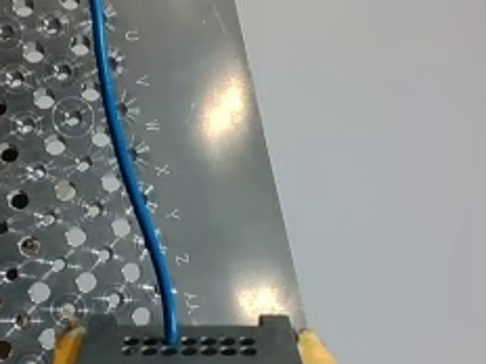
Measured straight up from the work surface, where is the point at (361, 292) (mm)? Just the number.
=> 0
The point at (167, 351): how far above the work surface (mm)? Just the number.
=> 171
